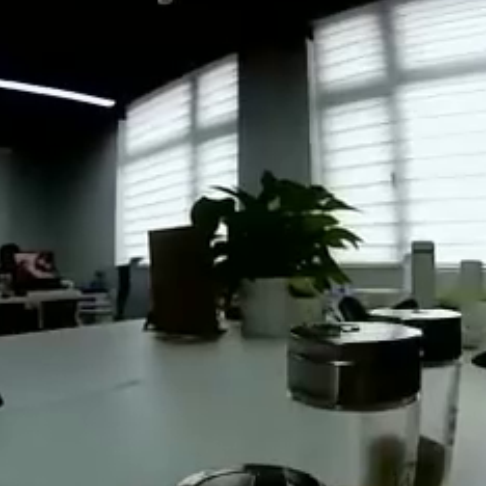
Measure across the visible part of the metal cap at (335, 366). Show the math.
Real span ≈ 5.0 cm
Opposite edges: (287, 366), (420, 366)
Span in pixels = 420 − 287 = 133 px
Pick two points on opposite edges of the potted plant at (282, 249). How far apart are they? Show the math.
Real span ≈ 29.4 cm
Opposite edges: (216, 276), (339, 226)
Span in pixels = √((339 − 216)² + (276 − 226)²) = 133 px
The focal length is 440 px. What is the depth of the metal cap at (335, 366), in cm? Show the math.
Depth = focal length × real span ÷ span in pixels = 440 × 5.0 ÷ 133 = 16.5 cm
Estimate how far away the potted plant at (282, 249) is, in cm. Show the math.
Depth = focal length × real span ÷ span in pixels = 440 × 29.4 ÷ 133 = 97.3 cm
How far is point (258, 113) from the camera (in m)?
2.940
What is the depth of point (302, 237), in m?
0.910
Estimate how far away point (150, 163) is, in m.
3.833
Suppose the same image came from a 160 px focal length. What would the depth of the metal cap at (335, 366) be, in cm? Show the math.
Depth = focal length × real span ÷ span in pixels = 160 × 5.0 ÷ 133 = 6.0 cm
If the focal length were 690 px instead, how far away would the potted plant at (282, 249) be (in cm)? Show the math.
Depth = focal length × real span ÷ span in pixels = 690 × 29.4 ÷ 133 = 152.5 cm
